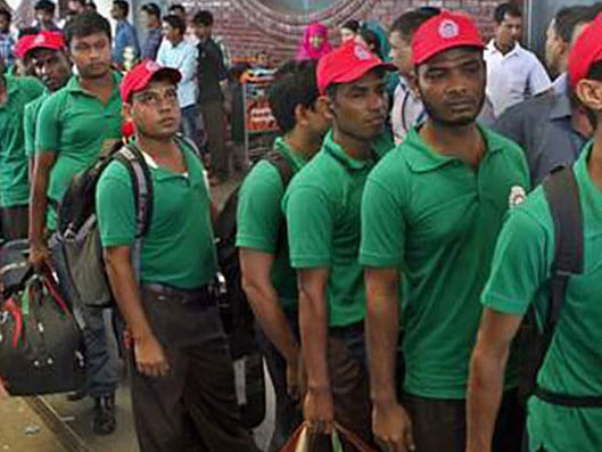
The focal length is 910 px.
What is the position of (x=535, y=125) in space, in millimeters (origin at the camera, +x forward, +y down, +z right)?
(3456, -377, 881)

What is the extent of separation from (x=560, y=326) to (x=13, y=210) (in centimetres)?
379

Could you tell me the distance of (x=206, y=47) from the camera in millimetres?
9395

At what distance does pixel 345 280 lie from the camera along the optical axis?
2.85 m

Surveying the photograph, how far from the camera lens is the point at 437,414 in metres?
2.54

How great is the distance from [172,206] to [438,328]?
1217 mm

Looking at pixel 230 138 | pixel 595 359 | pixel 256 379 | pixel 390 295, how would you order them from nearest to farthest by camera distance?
pixel 595 359
pixel 390 295
pixel 256 379
pixel 230 138

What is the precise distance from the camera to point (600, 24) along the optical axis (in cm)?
207

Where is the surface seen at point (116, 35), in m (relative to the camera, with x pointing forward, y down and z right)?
(11.39, -2.42, -2.34)

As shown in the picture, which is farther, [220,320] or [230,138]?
[230,138]

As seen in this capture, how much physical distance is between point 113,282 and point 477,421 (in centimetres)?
151

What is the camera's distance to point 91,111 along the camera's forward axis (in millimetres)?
4203

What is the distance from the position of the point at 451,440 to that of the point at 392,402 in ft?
0.62

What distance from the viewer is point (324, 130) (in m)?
3.06

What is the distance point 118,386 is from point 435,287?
276cm

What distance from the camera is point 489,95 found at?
20.4ft

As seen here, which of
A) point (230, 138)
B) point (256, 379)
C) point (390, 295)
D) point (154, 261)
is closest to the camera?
point (390, 295)

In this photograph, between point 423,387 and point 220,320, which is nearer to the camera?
point 423,387

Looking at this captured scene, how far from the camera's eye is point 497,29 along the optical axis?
6.56 m

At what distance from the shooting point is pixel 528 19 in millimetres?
7188

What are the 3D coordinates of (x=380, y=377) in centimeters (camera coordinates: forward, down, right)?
(254, 42, 22)

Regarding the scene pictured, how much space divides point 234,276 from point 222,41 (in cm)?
746
